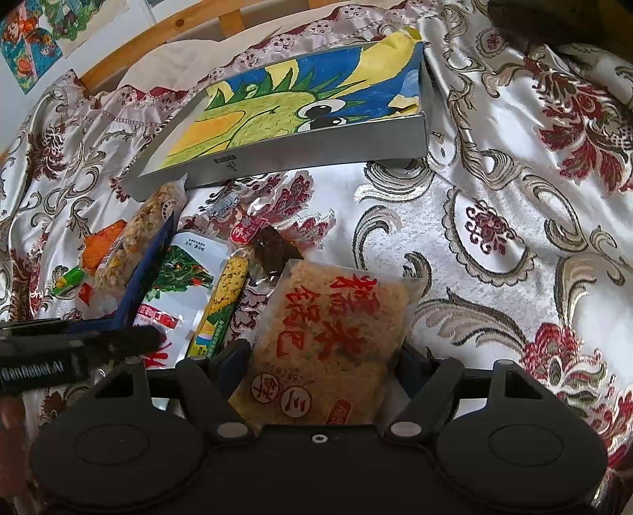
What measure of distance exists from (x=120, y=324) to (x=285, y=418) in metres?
0.136

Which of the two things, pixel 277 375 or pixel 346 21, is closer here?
pixel 277 375

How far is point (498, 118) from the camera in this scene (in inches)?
8.60

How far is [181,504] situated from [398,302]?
0.118 m

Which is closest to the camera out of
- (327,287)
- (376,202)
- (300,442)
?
(300,442)

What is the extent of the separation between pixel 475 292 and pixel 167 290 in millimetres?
203

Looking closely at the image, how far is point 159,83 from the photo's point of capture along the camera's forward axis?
1.496ft

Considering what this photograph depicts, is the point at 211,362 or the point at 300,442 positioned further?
the point at 211,362

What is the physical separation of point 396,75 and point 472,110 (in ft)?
0.374

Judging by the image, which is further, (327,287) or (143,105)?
(143,105)

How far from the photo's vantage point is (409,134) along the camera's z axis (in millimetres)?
183

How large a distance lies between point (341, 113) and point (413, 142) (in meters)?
0.113

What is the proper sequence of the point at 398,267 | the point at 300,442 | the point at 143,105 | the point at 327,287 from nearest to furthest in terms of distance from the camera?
the point at 300,442 < the point at 327,287 < the point at 398,267 < the point at 143,105

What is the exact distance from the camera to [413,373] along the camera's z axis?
109 millimetres

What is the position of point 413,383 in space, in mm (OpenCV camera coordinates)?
(37, 43, 108)

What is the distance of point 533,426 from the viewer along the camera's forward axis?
0.047 m

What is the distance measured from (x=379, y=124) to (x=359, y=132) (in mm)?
16

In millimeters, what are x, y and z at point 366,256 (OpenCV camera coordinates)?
(30, -11, 192)

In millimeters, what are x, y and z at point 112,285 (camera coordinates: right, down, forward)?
(-145, 8, 170)

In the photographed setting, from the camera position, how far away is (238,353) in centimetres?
12.2

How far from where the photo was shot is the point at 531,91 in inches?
7.68

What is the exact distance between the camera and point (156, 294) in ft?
0.618

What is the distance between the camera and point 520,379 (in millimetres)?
70
